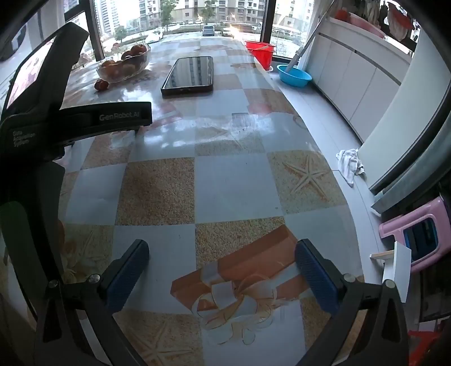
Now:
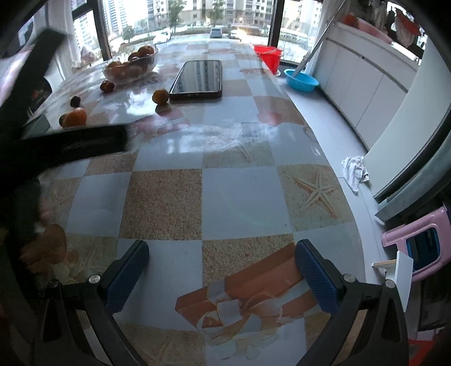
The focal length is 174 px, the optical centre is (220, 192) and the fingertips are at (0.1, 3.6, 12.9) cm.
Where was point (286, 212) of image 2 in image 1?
[277, 196]
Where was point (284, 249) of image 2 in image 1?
[275, 232]
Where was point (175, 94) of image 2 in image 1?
[167, 89]
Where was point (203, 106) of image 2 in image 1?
[195, 99]
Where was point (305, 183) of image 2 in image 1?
[296, 168]
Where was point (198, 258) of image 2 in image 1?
[192, 241]
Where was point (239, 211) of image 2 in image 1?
[230, 195]
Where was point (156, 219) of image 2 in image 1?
[151, 205]
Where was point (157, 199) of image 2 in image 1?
[151, 187]
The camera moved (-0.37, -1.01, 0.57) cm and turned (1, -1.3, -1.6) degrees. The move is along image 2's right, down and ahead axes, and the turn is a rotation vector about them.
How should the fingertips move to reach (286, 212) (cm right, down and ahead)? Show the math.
In image 1: (277, 196)
Lens distortion: too large to triangulate
Depth ~ 14.0 cm
Right of the camera ~ 5.6 cm
Down from the camera ~ 1.8 cm
From the fingertips = (right, down, depth) - fingertips = (5.6, 1.8, 14.0) - (0.1, 3.6, 12.9) = (5.5, -1.8, 1.1) cm
Would closing now pinch that exact spot? no
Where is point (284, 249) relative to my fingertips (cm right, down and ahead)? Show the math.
In image 1: (275, 232)
Lens distortion: too large to triangulate
Depth ~ 12.4 cm
Right of the camera ~ 5.0 cm
Down from the camera ~ 4.5 cm
From the fingertips = (right, down, depth) - fingertips = (5.0, 4.5, 12.4) - (0.1, 3.6, 12.9) = (4.9, 0.9, -0.5) cm
Would closing now pinch that exact spot? maybe
